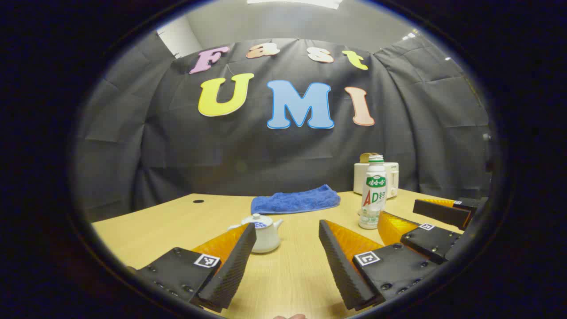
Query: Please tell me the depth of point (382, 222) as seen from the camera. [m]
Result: Approximately 0.109 meters.
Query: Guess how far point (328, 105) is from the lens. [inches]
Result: Approximately 28.6 inches.
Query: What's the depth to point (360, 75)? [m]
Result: Approximately 0.727 meters.
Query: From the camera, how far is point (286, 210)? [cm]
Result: Approximately 47.1 centimeters.
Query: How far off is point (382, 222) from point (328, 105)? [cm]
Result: Approximately 76.8 centimeters.
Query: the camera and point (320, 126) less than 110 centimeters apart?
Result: Yes.
